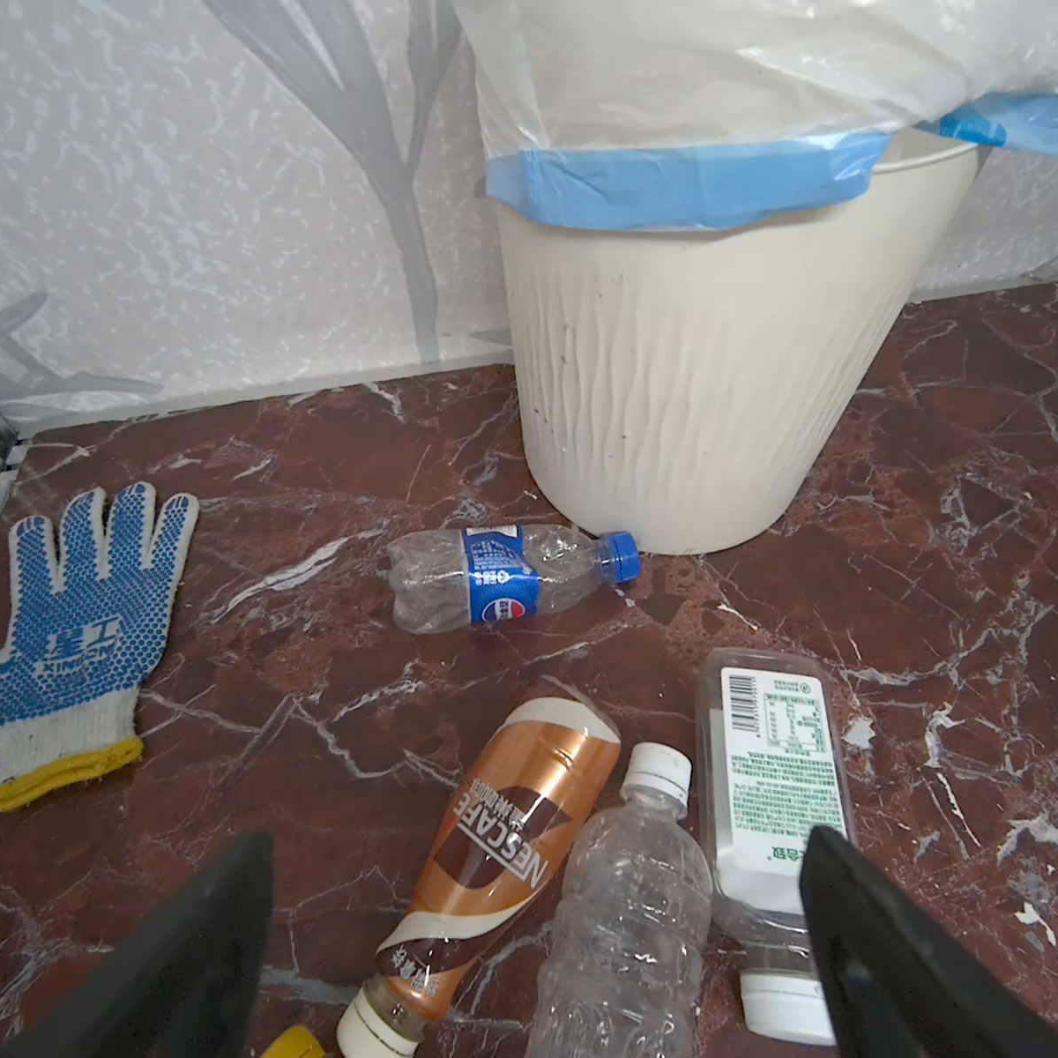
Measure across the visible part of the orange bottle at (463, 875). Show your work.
True span ≈ 4.6 cm
Edges: (428, 857), (524, 908)
Span in pixels = √((524 - 428)² + (908 - 857)²) = 109 px
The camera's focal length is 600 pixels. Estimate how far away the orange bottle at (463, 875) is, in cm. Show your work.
Depth = focal length × true span / span in pixels = 600 × 4.6 / 109 = 25.3 cm
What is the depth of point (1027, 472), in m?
0.463
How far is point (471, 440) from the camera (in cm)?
48.9
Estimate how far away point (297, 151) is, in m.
0.437
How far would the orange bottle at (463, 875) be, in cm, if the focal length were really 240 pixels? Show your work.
Depth = focal length × true span / span in pixels = 240 × 4.6 / 109 = 10.1 cm
